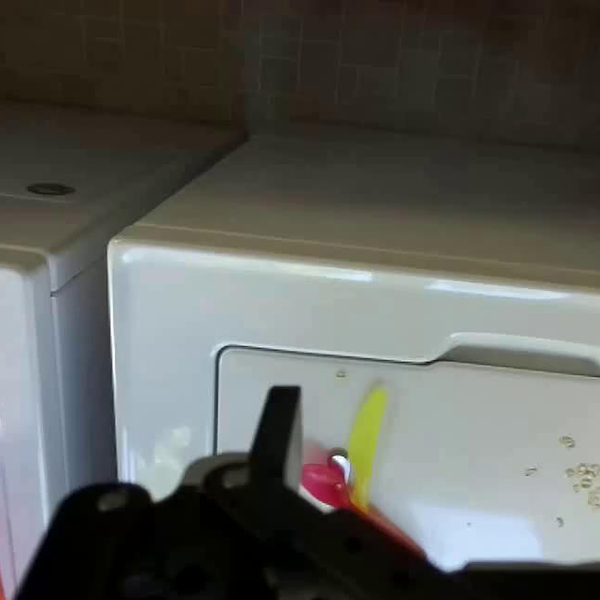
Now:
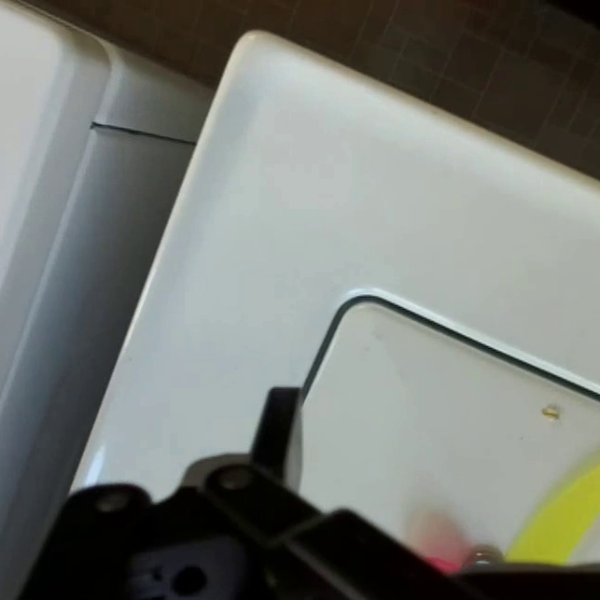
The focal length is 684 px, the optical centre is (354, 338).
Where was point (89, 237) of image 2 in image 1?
[75, 344]
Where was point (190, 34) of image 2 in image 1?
[84, 70]
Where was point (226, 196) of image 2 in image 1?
[136, 322]
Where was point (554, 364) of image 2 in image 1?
[333, 350]
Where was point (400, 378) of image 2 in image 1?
[260, 380]
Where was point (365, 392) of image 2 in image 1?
[245, 392]
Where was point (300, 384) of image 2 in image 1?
[211, 399]
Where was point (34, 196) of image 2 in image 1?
[39, 348]
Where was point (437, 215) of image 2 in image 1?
[245, 297]
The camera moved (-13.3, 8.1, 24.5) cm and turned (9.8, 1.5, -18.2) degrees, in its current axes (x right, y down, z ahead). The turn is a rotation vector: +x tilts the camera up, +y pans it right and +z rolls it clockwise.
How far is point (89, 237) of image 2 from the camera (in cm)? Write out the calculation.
In image 1: (75, 344)
Lens distortion: small
Without the rotation = (75, 344) rotated by (-9.8, -1.5, 18.2) degrees = (46, 368)
Shift in y = 368 - 237 = 131 px
Pixels from centre = 368 - 338 = 30 px
Depth = (focal length · move down - pixels from centre · move ahead) / shift = (684 · 8.1 - 30 · 24.5) / 131 = (5540.4 - 735) / 131 = 4805.4 / 131 = 36.7 cm
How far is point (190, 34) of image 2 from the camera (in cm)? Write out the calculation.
In image 1: (84, 70)
Lens distortion: small
Without the rotation = (84, 70) rotated by (-9.8, -1.5, 18.2) degrees = (155, 126)
Shift in y = 126 - 34 = 92 px
Pixels from centre = 126 - 338 = -212 px
Depth = (focal length · move down - pixels from centre · move ahead) / shift = (684 · 8.1 - (-212) · 24.5) / 92 = (5540.4 - (-5194)) / 92 = 10734.4 / 92 = 116.7 cm
